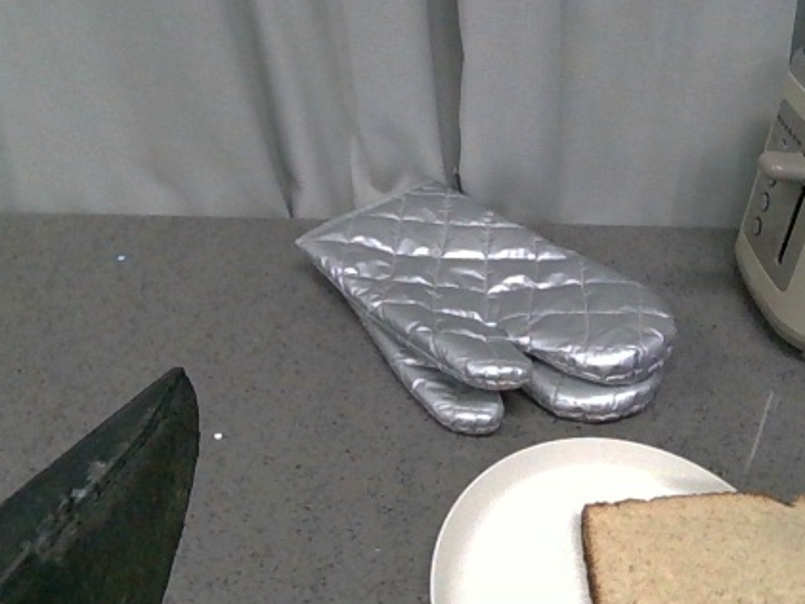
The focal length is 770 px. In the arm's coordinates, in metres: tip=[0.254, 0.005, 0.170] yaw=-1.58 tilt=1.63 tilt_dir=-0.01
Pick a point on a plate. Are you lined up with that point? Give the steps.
Plate: at (503, 568)
Spot straight below the gripper: below the image
Offset right in the image ≈ 0.033 m
Offset up in the image ≈ 0.195 m
Image right, in the arm's axes = (cos(yaw), sin(yaw)) = (cos(-1.58), sin(-1.58)) = (-0.009, -1.000)
Image up, in the arm's axes = (-sin(yaw), cos(yaw)) = (1.000, -0.009)
Move = offset right × image right + offset up × image up = 0.033 × (-0.009, -1.000) + 0.195 × (1.000, -0.009) = (0.195, -0.035) m
New position = tip + move = (0.254, 0.005) + (0.195, -0.035) = (0.449, -0.030) m
Distance to move = √(0.195² + (-0.035)²) = 0.198 m
Lined up (within 0.02 m)? 0.198 ≥ 0.02, so no
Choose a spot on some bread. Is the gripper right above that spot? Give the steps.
Bread: at (740, 601)
Spot straight below the gripper: below the image
Offset right in the image ≈ 0.140 m
Offset up in the image ≈ 0.159 m
Image right, in the arm's axes = (cos(yaw), sin(yaw)) = (cos(-1.58), sin(-1.58)) = (-0.009, -1.000)
Image up, in the arm's axes = (-sin(yaw), cos(yaw)) = (1.000, -0.009)
Move = offset right × image right + offset up × image up = 0.140 × (-0.009, -1.000) + 0.159 × (1.000, -0.009) = (0.158, -0.141) m
New position = tip + move = (0.254, 0.005) + (0.158, -0.141) = (0.412, -0.136) m
Distance to move = √(0.158² + (-0.141)²) = 0.212 m
Lined up (within 0.02 m)? 0.212 ≥ 0.02, so no
